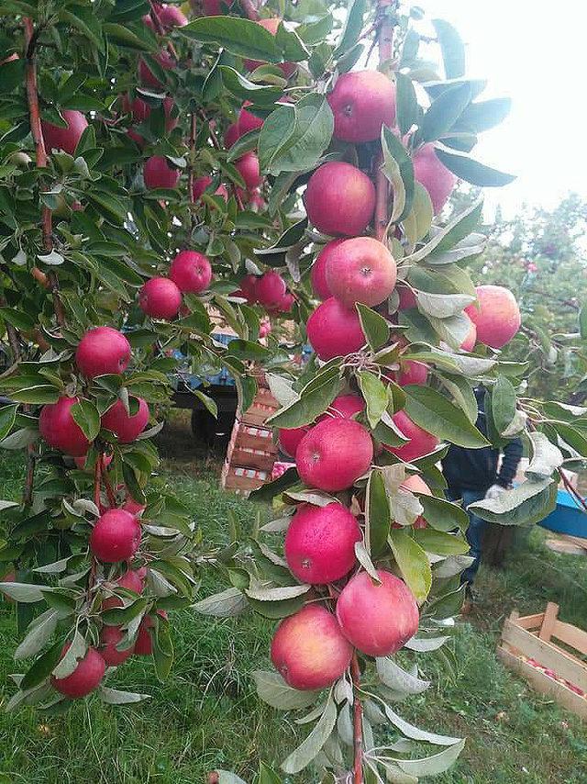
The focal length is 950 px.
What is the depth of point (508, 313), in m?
1.071
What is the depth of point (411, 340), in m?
0.964
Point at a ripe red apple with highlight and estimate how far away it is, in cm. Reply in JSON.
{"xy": [377, 613], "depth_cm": 90.8}
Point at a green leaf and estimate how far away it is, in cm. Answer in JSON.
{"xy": [234, 37], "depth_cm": 100.8}
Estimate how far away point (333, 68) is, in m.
1.012
